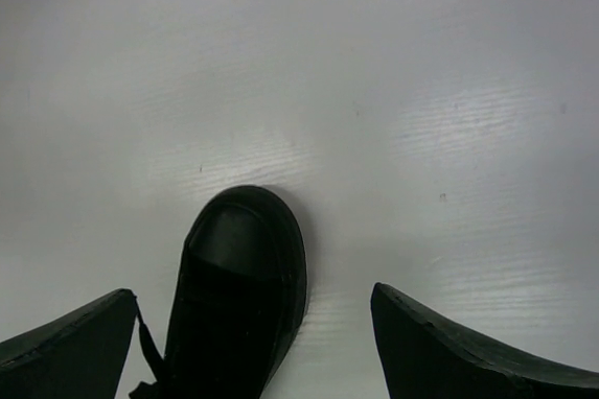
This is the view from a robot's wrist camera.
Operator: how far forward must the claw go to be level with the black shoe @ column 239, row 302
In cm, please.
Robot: About 5.6 centimeters.
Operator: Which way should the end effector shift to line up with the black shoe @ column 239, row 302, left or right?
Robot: Left.
